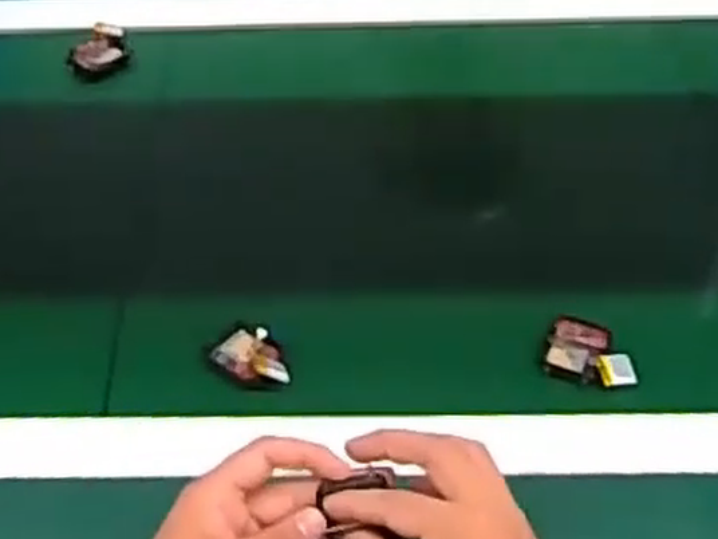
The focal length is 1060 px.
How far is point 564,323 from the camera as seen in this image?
644mm

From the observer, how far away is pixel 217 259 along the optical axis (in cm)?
88.5

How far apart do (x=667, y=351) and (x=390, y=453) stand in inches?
7.92

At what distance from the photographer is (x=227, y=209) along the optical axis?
0.891 m

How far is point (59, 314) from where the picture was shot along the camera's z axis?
4.125ft

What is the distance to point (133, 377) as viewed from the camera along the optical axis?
63.1 cm

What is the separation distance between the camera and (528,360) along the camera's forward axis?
635mm

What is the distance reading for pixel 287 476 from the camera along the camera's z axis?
1.660 feet

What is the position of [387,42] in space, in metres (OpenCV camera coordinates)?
(0.023, -0.183, 0.896)

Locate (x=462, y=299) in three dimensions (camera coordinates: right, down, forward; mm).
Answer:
(64, 20, 659)

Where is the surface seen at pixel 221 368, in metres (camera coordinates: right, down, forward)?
(-0.082, 0.060, 0.629)

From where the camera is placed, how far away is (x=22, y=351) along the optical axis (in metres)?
1.241

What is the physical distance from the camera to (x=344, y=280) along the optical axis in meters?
0.905

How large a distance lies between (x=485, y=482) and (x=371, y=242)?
45.5 centimetres
